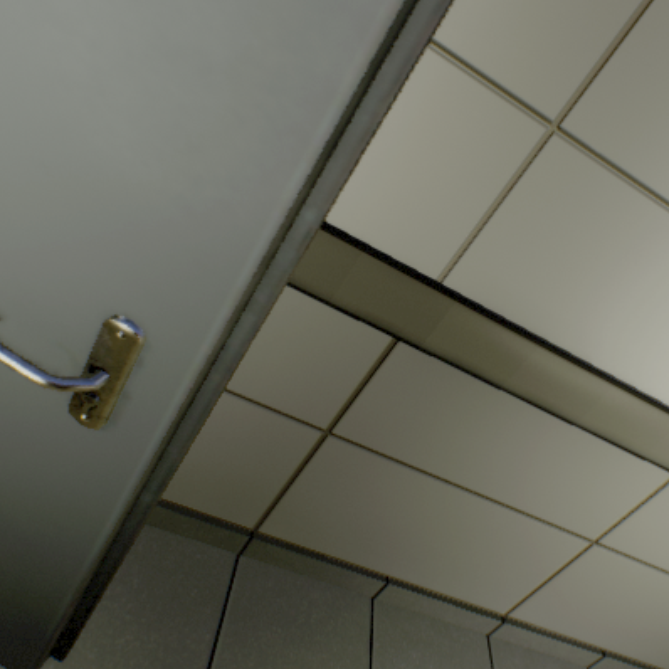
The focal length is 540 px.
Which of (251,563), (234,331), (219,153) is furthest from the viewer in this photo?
(251,563)

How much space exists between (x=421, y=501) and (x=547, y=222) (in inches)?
38.6

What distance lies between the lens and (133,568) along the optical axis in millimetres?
1721

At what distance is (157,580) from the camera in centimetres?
173

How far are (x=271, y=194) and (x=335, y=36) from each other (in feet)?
0.66

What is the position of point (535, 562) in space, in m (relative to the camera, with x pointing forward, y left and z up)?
(1.86, -0.70, -0.78)

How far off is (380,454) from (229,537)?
1.93ft

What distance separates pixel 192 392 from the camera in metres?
0.90

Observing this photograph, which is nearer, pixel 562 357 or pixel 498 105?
pixel 498 105

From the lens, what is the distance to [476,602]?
201 centimetres

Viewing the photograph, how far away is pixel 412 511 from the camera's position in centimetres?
175

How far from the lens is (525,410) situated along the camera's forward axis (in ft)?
4.81

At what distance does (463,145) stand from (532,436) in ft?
2.88

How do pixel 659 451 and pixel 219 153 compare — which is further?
pixel 659 451

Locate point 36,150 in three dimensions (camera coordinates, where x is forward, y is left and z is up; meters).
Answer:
(0.76, 0.39, 0.25)

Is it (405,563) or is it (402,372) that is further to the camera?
(405,563)

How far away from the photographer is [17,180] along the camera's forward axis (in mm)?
789

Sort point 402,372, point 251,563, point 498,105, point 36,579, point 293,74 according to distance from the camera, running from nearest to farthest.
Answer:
point 293,74 → point 498,105 → point 36,579 → point 402,372 → point 251,563

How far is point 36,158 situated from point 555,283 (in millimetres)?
1042

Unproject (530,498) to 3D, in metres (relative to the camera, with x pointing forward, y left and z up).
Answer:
(1.67, -0.62, -0.51)

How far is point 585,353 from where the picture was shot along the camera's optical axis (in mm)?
1337

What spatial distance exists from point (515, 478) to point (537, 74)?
1.16 metres

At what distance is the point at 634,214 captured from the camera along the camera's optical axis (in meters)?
1.10
